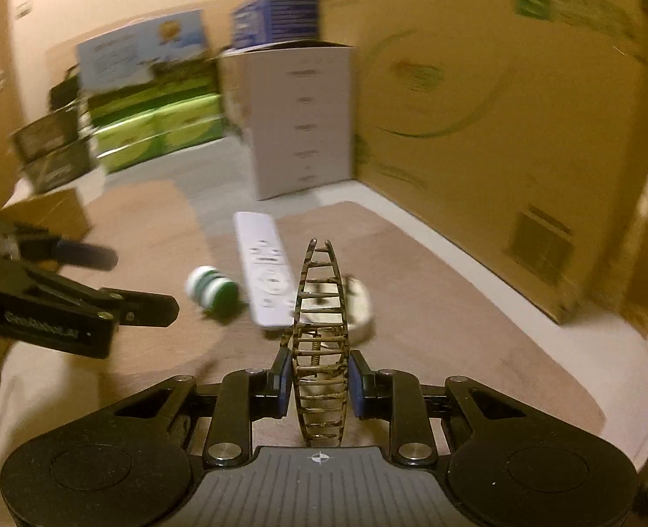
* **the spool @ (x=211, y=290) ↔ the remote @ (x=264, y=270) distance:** 2.0 inches
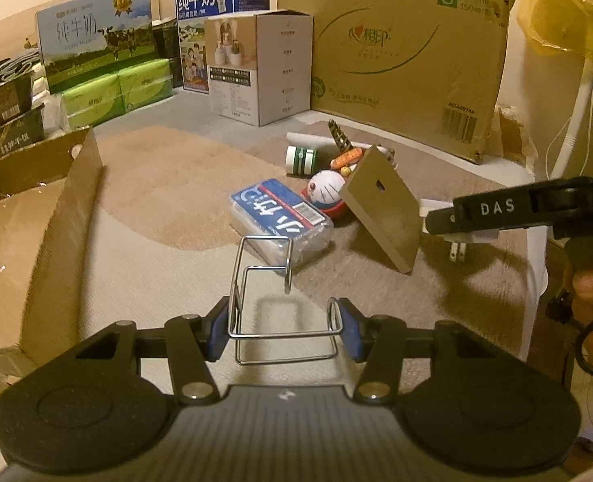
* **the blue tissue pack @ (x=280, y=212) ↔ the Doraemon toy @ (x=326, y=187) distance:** 2.0 inches
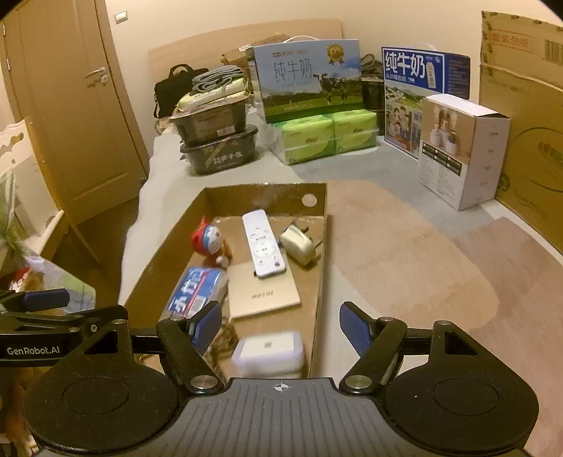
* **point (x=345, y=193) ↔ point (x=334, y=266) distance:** 7.5 inches
